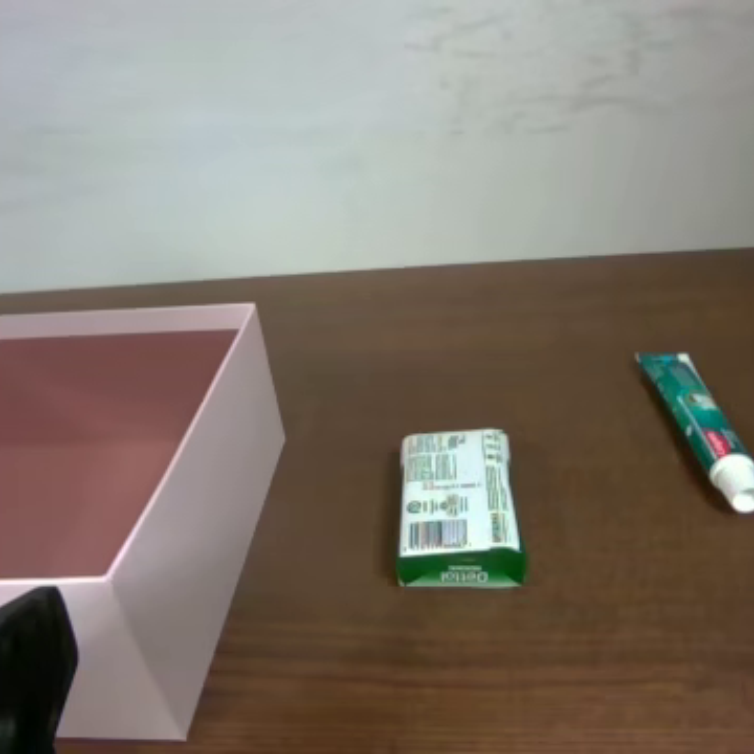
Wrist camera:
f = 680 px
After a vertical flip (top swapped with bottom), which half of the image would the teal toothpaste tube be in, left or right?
right
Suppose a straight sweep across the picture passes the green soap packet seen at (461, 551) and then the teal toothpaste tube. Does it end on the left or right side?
right
